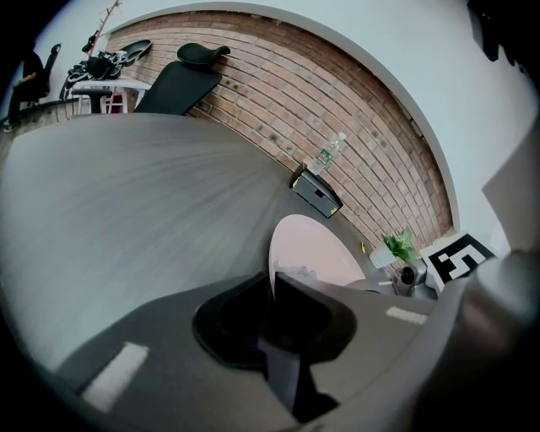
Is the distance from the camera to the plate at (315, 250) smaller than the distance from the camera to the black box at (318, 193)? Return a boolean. True
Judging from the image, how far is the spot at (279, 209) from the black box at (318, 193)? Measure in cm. Approx. 22.2 cm
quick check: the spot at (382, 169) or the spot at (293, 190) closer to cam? The spot at (293, 190)
